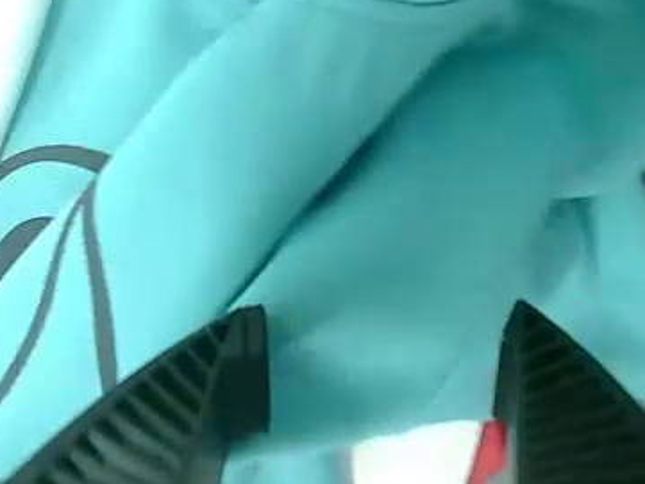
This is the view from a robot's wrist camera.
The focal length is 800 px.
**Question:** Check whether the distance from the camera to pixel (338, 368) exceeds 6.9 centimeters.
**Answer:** yes

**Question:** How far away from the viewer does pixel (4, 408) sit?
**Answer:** Close to 13.7 centimeters.

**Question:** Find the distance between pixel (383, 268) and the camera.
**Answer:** The depth is 13.4 centimeters.

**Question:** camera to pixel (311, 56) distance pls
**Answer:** About 11.9 centimeters from the camera.

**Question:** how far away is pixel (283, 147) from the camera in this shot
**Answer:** 12.2 centimeters, roughly.

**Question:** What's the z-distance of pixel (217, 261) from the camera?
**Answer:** It's roughly 12.5 centimeters from the lens.

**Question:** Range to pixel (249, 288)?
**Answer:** It's 13.0 centimeters away.

